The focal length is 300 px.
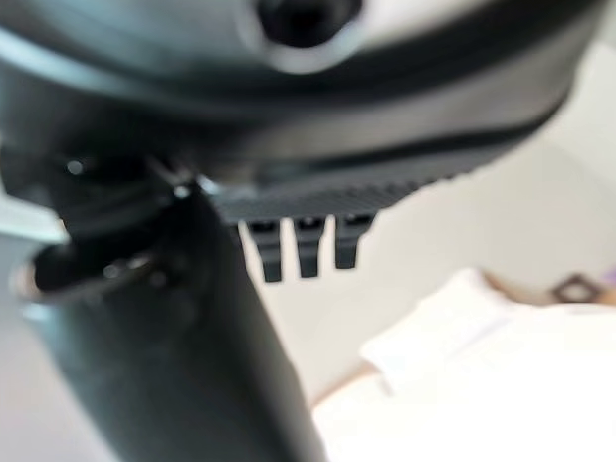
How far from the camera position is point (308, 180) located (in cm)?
6.6

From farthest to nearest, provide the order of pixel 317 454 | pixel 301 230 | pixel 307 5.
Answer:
pixel 301 230
pixel 317 454
pixel 307 5

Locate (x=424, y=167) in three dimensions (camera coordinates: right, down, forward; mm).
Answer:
(26, -14, 68)

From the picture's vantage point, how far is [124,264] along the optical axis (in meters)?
0.063

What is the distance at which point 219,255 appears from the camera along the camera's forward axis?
0.238ft

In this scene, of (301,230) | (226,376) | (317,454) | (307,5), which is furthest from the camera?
(301,230)

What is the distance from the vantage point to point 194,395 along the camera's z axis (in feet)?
0.213

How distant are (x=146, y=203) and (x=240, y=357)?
1.65 inches

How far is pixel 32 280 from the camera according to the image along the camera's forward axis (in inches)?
2.43

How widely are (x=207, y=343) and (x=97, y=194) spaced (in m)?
0.039

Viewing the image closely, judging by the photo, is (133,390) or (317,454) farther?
(317,454)

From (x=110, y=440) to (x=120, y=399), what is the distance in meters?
0.013

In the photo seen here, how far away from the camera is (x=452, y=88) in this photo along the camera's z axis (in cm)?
5.4

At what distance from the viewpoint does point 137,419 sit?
0.063m

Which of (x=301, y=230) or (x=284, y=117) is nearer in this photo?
(x=284, y=117)

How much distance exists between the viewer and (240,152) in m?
0.061

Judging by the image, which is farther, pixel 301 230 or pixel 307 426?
pixel 301 230

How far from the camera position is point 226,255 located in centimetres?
7.4

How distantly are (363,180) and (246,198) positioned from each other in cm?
2.7

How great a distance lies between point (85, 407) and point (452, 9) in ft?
0.338

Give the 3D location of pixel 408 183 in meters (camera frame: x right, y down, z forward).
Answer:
(0.024, -0.011, 0.072)

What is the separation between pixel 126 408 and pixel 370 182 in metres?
0.072

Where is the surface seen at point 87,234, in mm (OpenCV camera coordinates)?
(-47, 1, 64)
